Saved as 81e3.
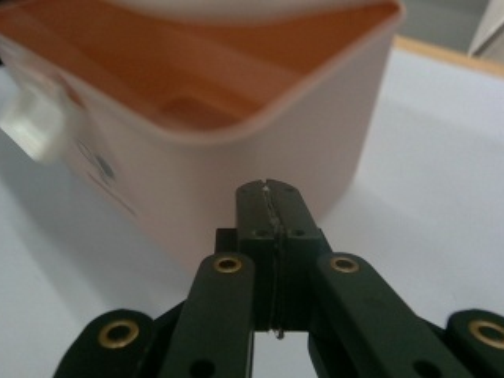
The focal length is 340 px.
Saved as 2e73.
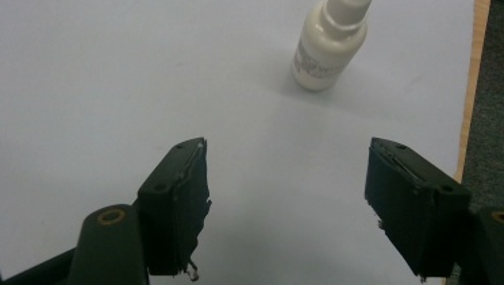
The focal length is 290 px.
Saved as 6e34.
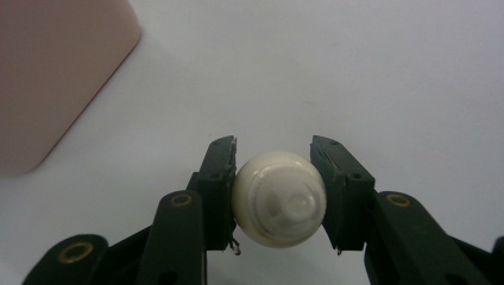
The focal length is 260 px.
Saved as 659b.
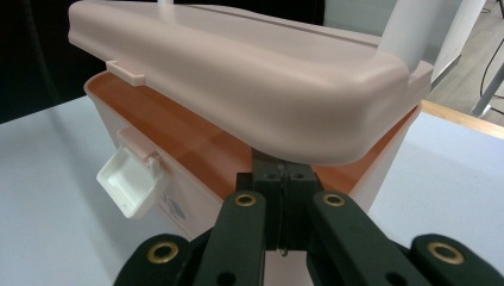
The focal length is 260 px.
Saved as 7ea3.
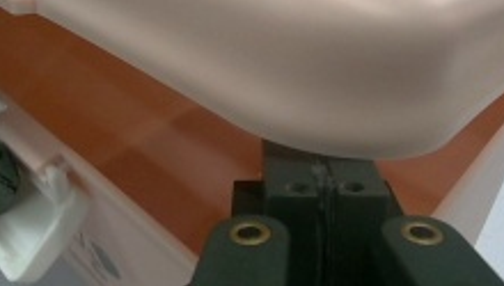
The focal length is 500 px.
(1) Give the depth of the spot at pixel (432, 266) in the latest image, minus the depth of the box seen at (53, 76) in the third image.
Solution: -9.1 cm.
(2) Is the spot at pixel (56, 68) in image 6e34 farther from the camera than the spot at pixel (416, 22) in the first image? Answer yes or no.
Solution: No.
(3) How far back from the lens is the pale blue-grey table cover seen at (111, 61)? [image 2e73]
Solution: About 18.8 cm.
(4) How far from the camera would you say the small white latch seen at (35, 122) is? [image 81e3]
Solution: About 16.1 cm.
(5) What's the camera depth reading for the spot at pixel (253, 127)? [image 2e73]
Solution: About 18.1 cm.
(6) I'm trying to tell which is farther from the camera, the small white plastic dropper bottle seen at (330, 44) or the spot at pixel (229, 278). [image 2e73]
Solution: The spot at pixel (229, 278).
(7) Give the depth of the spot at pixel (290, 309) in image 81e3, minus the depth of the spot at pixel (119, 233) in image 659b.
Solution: -16.6 cm.
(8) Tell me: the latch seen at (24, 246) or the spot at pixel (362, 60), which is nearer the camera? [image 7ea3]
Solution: The spot at pixel (362, 60).
